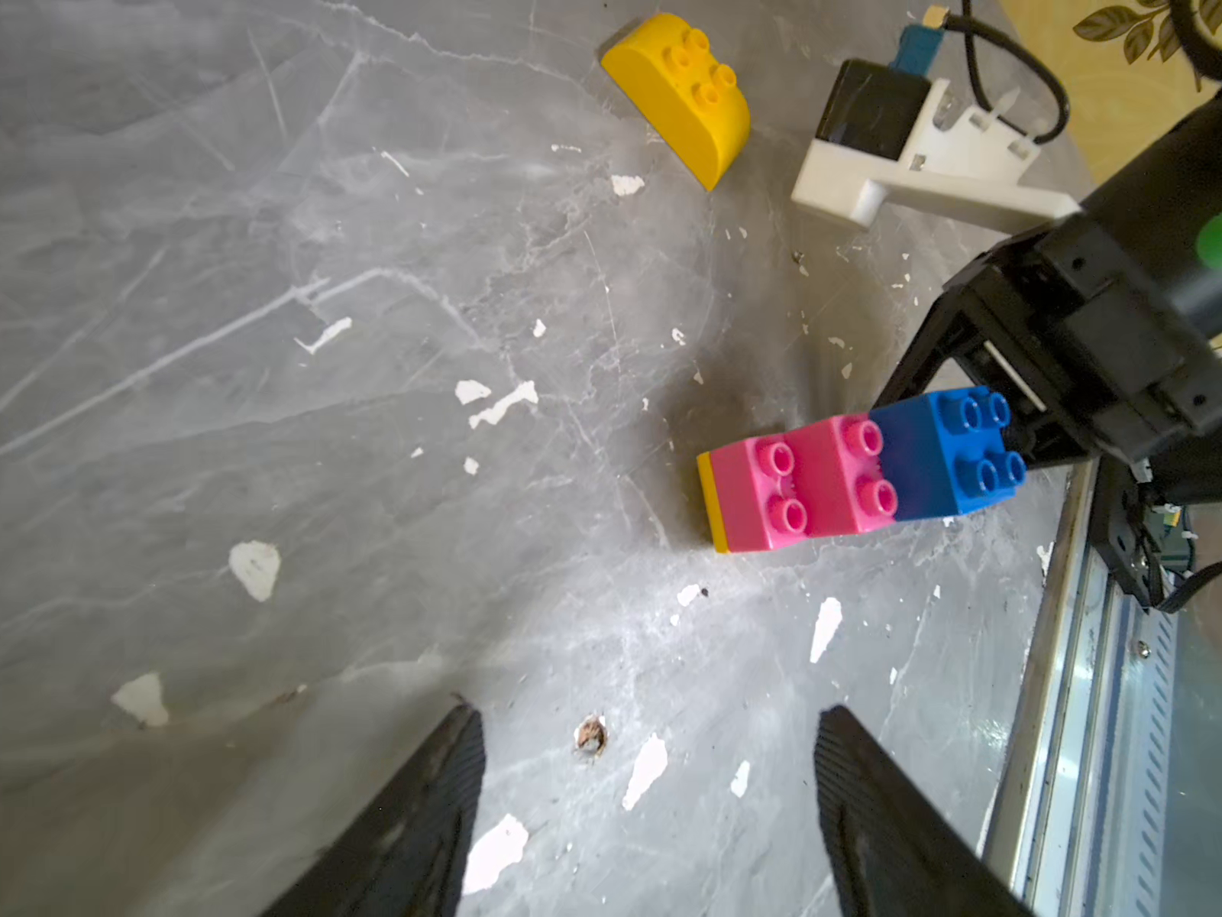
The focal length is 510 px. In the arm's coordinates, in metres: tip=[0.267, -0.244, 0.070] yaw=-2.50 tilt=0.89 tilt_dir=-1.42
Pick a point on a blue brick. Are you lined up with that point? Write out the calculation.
Blue brick: pixel (951, 466)
Where the gripper would land if lowered vertically: (536, 692)
Error right in the picture ≈ 0.082 m
Error up in the picture ≈ 0.053 m
Picture right, in the arm's axes = (cos(yaw), sin(yaw)) = (cos(-2.50), sin(-2.50)) = (-0.801, -0.598)
Picture up, in the arm's axes = (-sin(yaw), cos(yaw)) = (0.598, -0.801)
Move = error right * picture right + error up * picture up = 0.082 * (-0.801, -0.598) + 0.053 * (0.598, -0.801) = (-0.034, -0.091) m
New position = tip + move = (0.267, -0.244) + (-0.034, -0.091) = (0.233, -0.335) m
Length of the move = sqrt((-0.034)^2 + (-0.091)^2) = 0.097 m
Lined up (within 0.02 m)? 0.097 >= 0.02, so no
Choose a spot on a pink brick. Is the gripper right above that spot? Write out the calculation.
Pink brick: pixel (844, 491)
Where the gripper would land if lowered vertically: (536, 692)
Error right in the picture ≈ 0.065 m
Error up in the picture ≈ 0.049 m
Picture right, in the arm's axes = (cos(yaw), sin(yaw)) = (cos(-2.50), sin(-2.50)) = (-0.801, -0.598)
Picture up, in the arm's axes = (-sin(yaw), cos(yaw)) = (0.598, -0.801)
Move = error right * picture right + error up * picture up = 0.065 * (-0.801, -0.598) + 0.049 * (0.598, -0.801) = (-0.023, -0.078) m
New position = tip + move = (0.267, -0.244) + (-0.023, -0.078) = (0.244, -0.322) m
Length of the move = sqrt((-0.023)^2 + (-0.078)^2) = 0.081 m
Lined up (within 0.02 m)? 0.081 >= 0.02, so no
